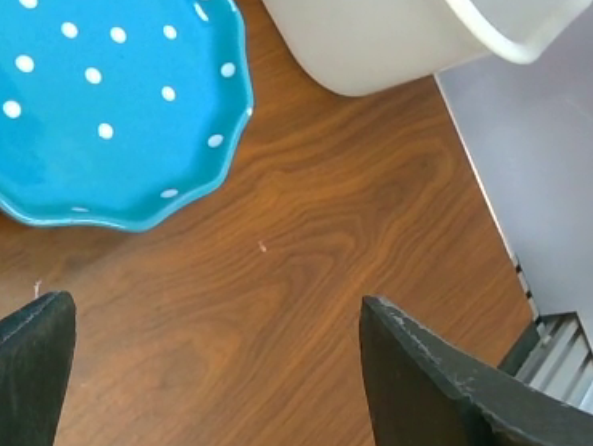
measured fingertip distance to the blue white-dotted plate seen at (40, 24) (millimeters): 194
